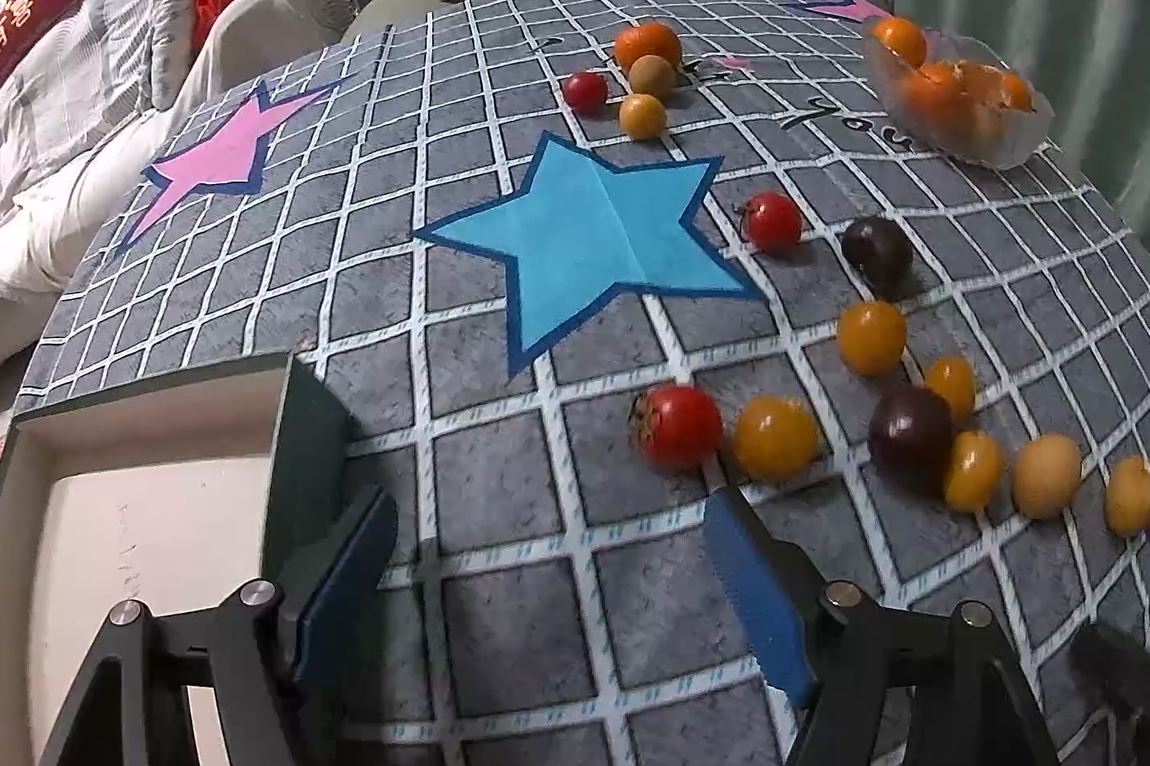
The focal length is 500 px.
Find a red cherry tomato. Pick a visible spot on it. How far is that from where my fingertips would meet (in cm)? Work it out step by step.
Where the fingertips would meet: pixel (547, 490), depth ≈ 13.1 cm
Red cherry tomato: pixel (675, 421), depth ≈ 11.8 cm
Ahead = object depth − fingertip depth = 11.8 − 13.1 = -1.3 cm
Right of the fingertips ≈ 3.1 cm
Down from the fingertips ≈ -2.0 cm
Straight-line distance = √(ahead² + right² + down²) = √((-1.3)² + 3.1² + (-2.0)²) = 3.9 cm
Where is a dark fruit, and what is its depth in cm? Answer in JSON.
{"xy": [909, 436], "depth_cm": 10.3}
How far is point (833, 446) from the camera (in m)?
0.123
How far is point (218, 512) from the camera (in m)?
0.135
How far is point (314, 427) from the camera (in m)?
0.128
